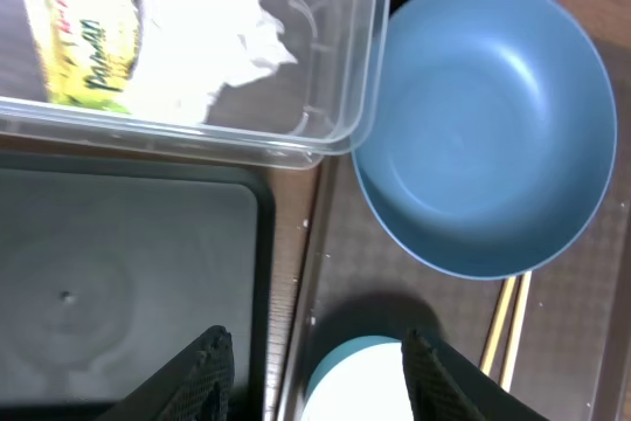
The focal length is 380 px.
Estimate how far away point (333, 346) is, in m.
0.291
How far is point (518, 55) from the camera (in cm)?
29.2
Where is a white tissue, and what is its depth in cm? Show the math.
Location: (212, 47)
Edge pixels: (137, 62), (295, 62)
Size in the image = 295 − 137 = 158 px
Physical size ≈ 10.5 cm
Distance = focal length × physical size ÷ size in the image = 380 × 10.5 ÷ 158 = 25.3 cm
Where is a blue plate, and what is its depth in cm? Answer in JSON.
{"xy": [484, 156], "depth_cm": 30.7}
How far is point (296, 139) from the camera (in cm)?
18.0
